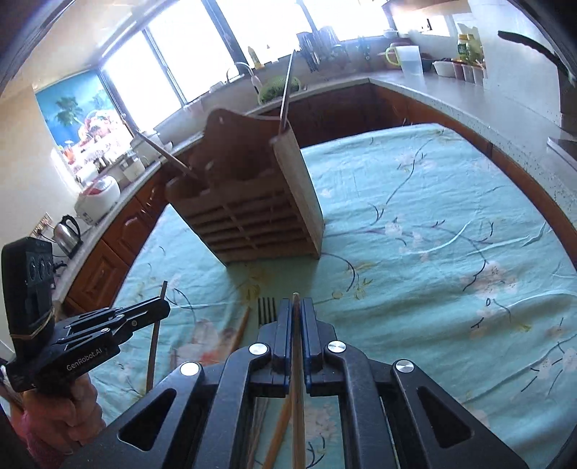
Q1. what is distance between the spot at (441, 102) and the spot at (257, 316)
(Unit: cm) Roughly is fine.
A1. 59 cm

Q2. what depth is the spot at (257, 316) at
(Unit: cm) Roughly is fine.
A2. 23 cm

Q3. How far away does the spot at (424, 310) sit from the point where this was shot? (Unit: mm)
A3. 168 mm

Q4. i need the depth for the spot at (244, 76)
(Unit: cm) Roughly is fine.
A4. 129 cm

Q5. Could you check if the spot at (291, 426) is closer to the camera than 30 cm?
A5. yes

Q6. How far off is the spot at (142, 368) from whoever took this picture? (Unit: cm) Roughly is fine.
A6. 23 cm

